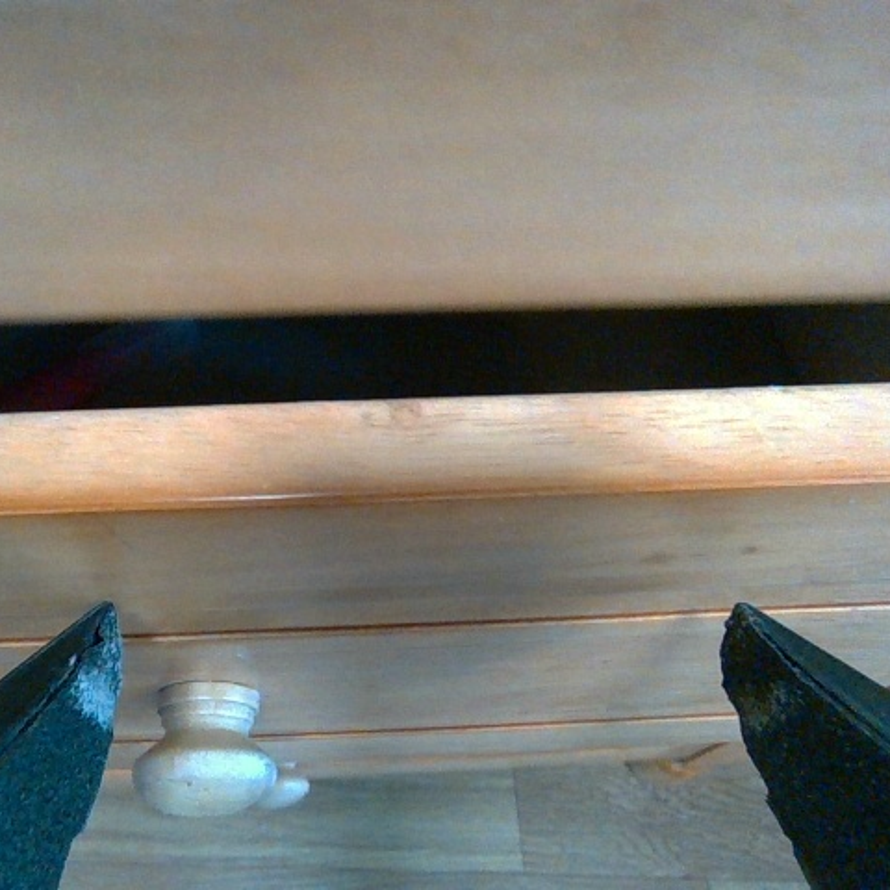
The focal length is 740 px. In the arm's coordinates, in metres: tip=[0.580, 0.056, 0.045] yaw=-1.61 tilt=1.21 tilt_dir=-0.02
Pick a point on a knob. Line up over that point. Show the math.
Knob: at (206, 751)
Spot straight below the gripper: (404, 619)
Gap right in the image ≈ -0.030 m
Gap up in the image ≈ -0.010 m
Image right, in the arm's axes = (cos(yaw), sin(yaw)) = (cos(-1.61), sin(-1.61)) = (-0.039, -0.999)
Image up, in the arm's axes = (-sin(yaw), cos(yaw)) = (0.999, -0.039)
Move = gap right × image right + gap up × image up = -0.030 × (-0.039, -0.999) + (-0.010) × (0.999, -0.039) = (-0.009, 0.030) m
Goal = tip + move = (0.580, 0.056) + (-0.009, 0.030) = (0.571, 0.086) m
Distance to move = √((-0.009)² + 0.030²) = 0.031 m
Lined up to begin with (within 0.02 m)? 0.031 ≥ 0.02, so no
